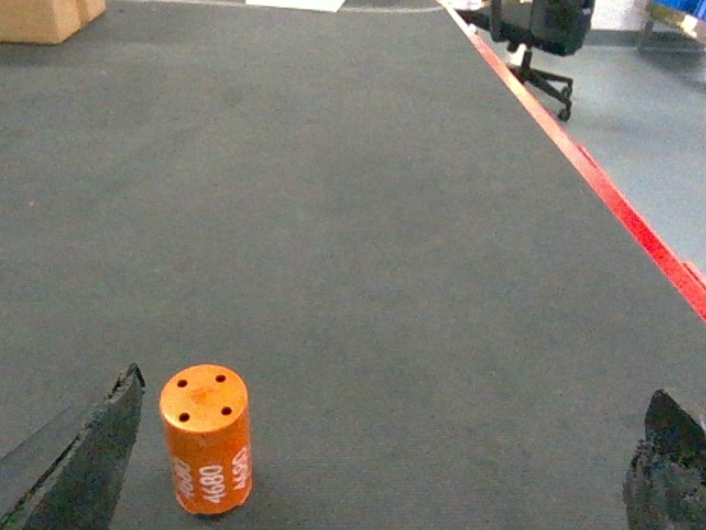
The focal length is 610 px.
the depth at the spot at pixel (281, 261), in metres?

0.551

The spot at pixel (166, 465) — depth, in metres?

0.362

How much farther into the scene does the spot at pixel (430, 170) lie than the spot at pixel (123, 360), in metres?

0.301

Is the distance from the camera to the spot at pixel (305, 462) greater than the distance to the spot at pixel (357, 104)?

No.

